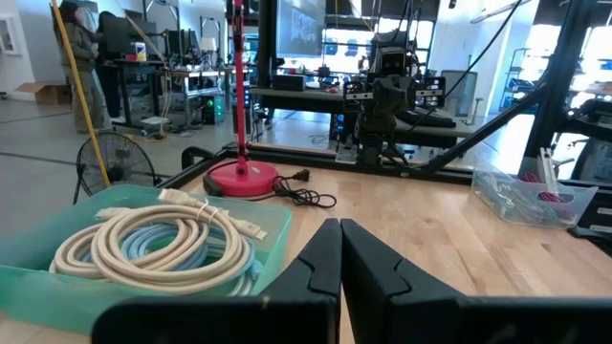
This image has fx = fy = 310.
<question>If I'm looking through this camera, how far away is the point at (14, 98)? Round it. Spell it out.</question>
<answer>Five hundred seven centimetres</answer>
<question>Please report the distance between the lens and the point at (362, 91). Round it. Spell it out.</question>
<answer>Fifty-seven centimetres</answer>
<question>The point at (127, 63) farther than the point at (371, 268) by? Round it. Spell it out.</question>
<answer>Three hundred seventy-two centimetres</answer>
<question>What is the Euclidean distance between the point at (398, 197) and the point at (127, 63)? Round it. Spell it out.</question>
<answer>Four hundred twenty-three centimetres</answer>
